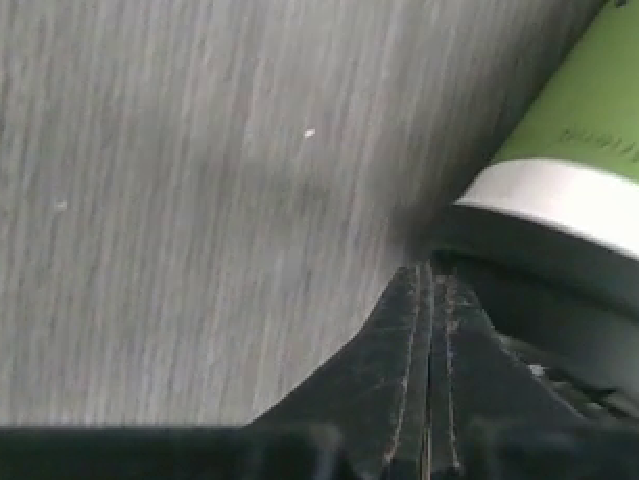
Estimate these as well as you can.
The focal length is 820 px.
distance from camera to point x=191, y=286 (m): 0.16
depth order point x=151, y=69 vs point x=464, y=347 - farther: point x=151, y=69
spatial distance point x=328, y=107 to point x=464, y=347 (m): 0.08
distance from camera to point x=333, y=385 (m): 0.09
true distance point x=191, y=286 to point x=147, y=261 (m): 0.01
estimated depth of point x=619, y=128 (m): 0.15
